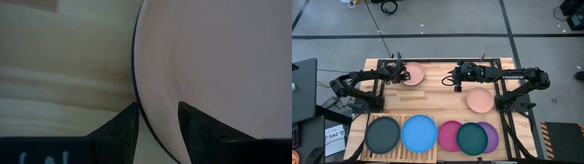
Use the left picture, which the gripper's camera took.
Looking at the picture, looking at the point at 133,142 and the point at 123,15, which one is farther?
the point at 123,15

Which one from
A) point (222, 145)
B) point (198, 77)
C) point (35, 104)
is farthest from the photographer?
point (198, 77)

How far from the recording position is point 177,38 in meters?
0.128

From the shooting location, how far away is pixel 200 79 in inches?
5.36

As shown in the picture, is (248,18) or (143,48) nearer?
(143,48)

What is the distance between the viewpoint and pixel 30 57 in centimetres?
10.9

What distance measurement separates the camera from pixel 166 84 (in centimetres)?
12.8

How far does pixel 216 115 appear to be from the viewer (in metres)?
0.141

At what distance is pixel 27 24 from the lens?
0.352 feet

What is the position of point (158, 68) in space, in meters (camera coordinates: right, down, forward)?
(0.009, -0.012, 0.124)

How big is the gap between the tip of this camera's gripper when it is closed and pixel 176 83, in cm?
3.3

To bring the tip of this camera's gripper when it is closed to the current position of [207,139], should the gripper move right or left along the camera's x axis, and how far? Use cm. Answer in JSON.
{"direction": "right", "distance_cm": 1.7}

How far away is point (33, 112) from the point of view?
112 millimetres

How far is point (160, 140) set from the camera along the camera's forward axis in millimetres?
121

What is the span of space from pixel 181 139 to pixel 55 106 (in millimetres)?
106

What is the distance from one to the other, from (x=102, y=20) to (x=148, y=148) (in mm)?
114

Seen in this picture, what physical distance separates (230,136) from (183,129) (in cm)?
3.7

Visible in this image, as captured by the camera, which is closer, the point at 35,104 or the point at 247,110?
the point at 35,104

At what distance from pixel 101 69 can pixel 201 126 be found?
8.6cm

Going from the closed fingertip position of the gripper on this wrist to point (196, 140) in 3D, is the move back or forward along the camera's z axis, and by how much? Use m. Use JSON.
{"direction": "back", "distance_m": 0.034}

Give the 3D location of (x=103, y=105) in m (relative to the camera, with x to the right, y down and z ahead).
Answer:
(-0.036, 0.018, 0.121)

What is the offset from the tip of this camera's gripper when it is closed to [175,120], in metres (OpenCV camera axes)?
(0.015, 0.013, 0.020)

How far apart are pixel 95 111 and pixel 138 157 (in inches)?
2.16

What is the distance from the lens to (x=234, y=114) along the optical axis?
14.5 cm

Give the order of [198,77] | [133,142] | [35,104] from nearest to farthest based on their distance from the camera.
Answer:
1. [133,142]
2. [35,104]
3. [198,77]

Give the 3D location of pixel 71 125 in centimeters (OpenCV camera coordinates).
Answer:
(-6.0, 3.3, 11.7)
